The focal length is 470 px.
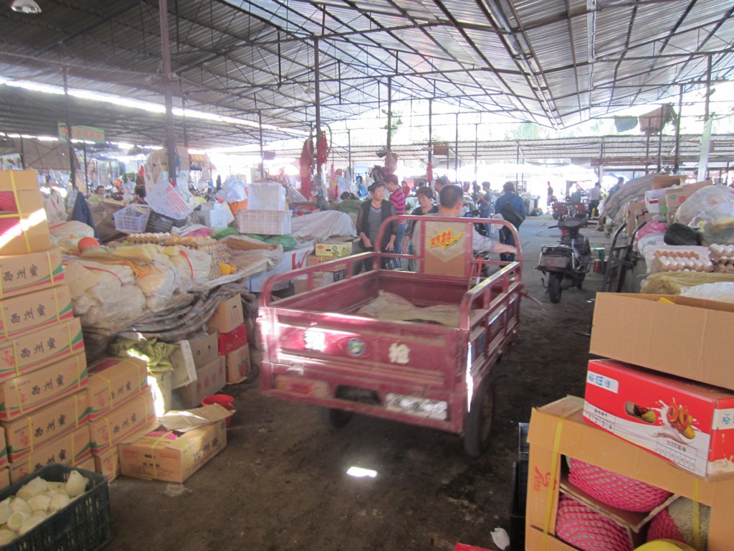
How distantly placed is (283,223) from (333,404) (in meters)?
4.06

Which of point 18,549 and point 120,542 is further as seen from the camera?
point 120,542

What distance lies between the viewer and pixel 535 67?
437 inches

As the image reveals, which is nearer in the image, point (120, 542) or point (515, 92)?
point (120, 542)

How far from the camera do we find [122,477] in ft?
10.3

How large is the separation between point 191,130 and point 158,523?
2292 cm

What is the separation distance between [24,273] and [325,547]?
2231mm

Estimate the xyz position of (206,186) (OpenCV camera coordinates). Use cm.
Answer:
(-639, -351, 1884)

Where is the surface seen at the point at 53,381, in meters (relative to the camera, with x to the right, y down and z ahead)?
(-1.83, 0.62, 2.77)

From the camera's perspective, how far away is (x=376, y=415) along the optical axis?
9.00 ft

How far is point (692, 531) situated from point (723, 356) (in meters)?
0.61

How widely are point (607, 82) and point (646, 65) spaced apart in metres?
1.24

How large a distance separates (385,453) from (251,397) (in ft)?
4.96

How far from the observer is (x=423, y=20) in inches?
379

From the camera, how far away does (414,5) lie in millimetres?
8844

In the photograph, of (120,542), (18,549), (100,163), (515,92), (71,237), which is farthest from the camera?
(100,163)

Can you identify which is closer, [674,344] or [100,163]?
[674,344]

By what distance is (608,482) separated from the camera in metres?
1.84

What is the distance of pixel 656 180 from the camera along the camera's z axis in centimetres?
818

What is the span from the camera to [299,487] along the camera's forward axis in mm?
2977

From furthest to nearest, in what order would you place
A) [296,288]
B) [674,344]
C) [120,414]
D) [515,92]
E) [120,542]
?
[515,92], [296,288], [120,414], [120,542], [674,344]

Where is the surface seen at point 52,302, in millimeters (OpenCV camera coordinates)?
(-1864, 159, 2816)

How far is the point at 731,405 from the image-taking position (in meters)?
1.48
